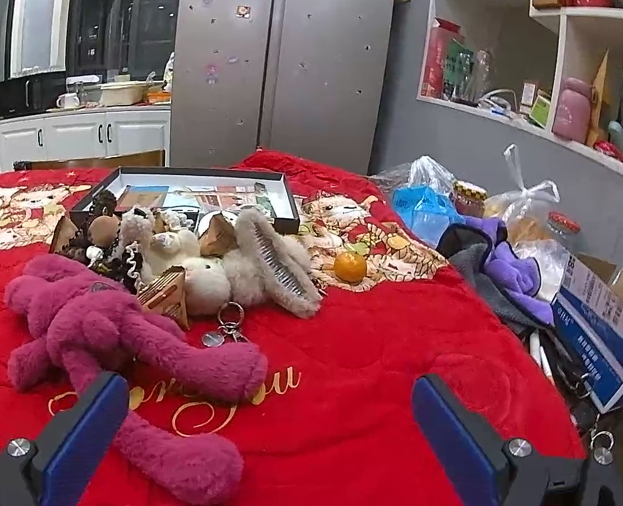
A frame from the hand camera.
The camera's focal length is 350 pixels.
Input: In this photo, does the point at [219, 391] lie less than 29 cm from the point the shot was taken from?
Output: Yes.
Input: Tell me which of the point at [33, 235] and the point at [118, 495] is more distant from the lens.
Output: The point at [33, 235].
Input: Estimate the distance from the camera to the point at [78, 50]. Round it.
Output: About 170 cm.
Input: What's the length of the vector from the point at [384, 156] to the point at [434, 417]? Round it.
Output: About 151 cm.
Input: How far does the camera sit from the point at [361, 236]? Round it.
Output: About 50 cm.
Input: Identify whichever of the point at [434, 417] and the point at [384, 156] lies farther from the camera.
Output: The point at [384, 156].
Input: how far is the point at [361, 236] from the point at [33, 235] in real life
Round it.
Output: About 48 cm.
